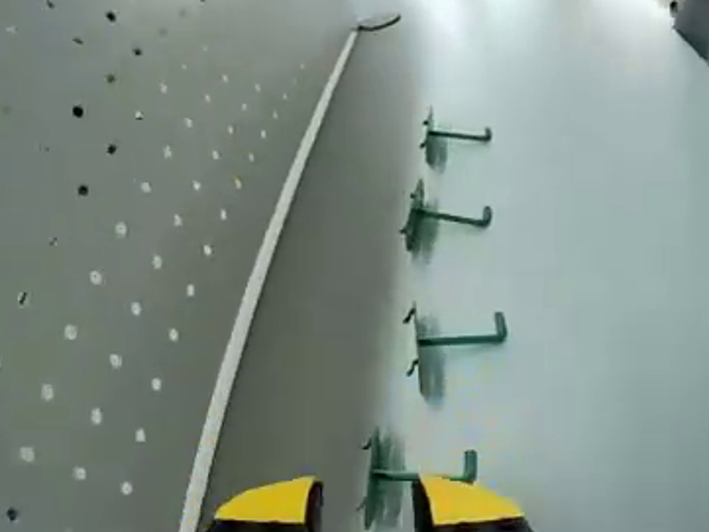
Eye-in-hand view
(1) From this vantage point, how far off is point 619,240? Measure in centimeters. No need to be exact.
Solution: 18 cm or so.
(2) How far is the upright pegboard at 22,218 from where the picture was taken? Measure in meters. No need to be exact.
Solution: Close to 0.12 m.
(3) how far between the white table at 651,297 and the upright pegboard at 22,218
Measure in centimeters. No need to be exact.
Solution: I get 26 cm.
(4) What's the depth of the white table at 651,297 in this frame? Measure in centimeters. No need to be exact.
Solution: It's roughly 15 cm from the lens.
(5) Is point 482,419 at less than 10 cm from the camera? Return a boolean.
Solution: false
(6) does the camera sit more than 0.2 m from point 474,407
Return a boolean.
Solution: false
